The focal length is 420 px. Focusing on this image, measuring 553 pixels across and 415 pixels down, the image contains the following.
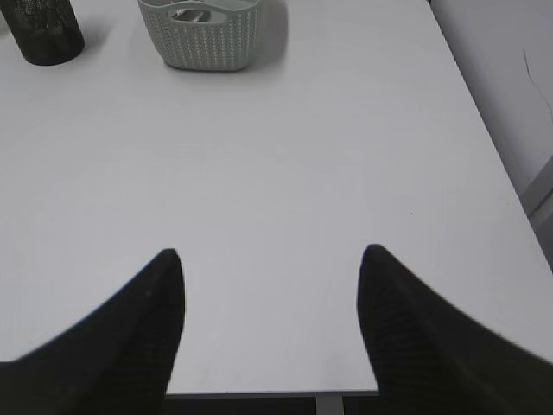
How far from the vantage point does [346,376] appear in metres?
0.312

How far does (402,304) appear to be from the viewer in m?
0.089

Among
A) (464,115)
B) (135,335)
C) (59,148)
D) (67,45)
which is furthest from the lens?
(67,45)

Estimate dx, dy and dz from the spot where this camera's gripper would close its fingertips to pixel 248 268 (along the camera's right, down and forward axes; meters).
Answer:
(-0.025, 0.040, 0.242)

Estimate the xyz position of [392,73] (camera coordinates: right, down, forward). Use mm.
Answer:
(142, -147, 528)

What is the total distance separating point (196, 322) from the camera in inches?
13.18

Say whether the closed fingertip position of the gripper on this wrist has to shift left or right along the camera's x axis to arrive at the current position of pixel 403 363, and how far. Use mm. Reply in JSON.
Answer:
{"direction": "right", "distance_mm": 27}

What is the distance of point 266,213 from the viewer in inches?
15.67

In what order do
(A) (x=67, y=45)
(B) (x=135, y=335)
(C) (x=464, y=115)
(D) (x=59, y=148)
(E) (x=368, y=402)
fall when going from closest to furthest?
(B) (x=135, y=335) → (E) (x=368, y=402) → (D) (x=59, y=148) → (C) (x=464, y=115) → (A) (x=67, y=45)

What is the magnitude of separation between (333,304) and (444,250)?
11.4cm

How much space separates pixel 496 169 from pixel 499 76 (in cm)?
14.7

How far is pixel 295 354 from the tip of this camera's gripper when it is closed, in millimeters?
223

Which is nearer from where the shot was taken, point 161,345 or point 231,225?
point 161,345

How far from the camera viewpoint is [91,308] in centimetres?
34.1

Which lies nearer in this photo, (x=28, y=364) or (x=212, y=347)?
(x=28, y=364)

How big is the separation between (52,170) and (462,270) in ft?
1.306

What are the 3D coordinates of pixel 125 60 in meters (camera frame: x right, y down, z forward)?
(-0.192, -0.164, 0.537)

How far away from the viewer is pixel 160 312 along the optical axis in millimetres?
96

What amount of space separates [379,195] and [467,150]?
0.118 metres

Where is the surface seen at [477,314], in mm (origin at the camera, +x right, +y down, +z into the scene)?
(160, 98, 343)

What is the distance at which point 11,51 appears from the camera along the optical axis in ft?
1.788

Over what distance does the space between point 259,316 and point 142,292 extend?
0.848 ft

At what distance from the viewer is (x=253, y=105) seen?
0.490 metres

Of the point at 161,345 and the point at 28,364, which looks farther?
the point at 161,345

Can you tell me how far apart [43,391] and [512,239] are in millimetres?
408

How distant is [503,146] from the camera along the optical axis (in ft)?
1.591

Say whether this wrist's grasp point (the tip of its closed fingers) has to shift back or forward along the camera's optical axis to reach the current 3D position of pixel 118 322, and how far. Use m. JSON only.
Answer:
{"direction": "back", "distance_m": 0.040}
